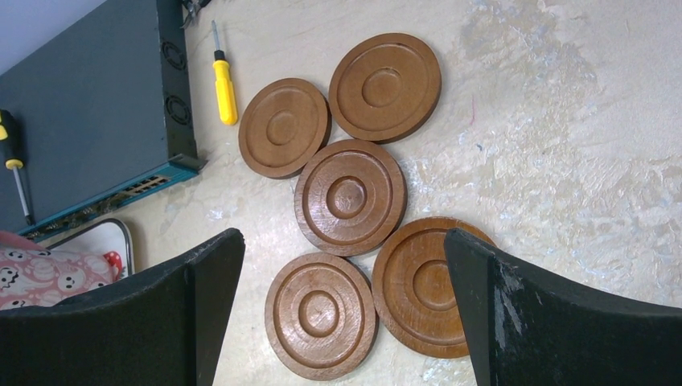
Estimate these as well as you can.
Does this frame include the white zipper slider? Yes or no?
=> no
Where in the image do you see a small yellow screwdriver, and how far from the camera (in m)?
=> x=223, y=89, 0.401m
